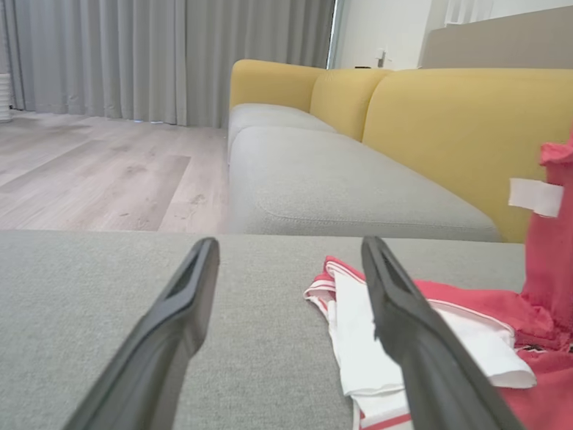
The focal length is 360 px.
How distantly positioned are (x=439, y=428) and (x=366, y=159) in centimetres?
110.8

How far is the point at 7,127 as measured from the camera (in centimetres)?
257.7

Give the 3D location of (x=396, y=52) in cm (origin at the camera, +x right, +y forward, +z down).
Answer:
(64.7, 210.0, -95.7)

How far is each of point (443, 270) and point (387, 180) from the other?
0.503m

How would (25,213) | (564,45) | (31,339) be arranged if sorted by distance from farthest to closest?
(25,213)
(564,45)
(31,339)

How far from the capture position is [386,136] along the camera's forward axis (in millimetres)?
1469

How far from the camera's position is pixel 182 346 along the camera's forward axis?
0.073 m

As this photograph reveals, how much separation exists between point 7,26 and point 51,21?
1.247 ft

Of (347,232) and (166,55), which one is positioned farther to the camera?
(166,55)

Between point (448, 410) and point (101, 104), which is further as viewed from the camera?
point (101, 104)

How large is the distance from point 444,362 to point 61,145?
105.45 inches

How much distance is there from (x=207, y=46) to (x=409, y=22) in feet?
6.802

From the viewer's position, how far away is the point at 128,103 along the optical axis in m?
3.443

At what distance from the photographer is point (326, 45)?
138.79 inches

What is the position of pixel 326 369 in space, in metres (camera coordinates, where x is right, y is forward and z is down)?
(0.028, 0.254, 0.110)

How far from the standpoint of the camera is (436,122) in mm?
1112

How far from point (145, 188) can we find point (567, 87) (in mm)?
1582

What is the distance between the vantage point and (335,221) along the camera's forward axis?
2.222ft

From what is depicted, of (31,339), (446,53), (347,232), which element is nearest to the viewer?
(31,339)

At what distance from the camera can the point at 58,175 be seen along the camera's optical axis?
174.1 cm

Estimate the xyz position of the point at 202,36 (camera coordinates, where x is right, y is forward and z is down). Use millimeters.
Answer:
(-786, 3340, -1670)

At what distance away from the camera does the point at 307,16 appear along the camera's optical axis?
134.08 inches

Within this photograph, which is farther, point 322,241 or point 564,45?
point 564,45
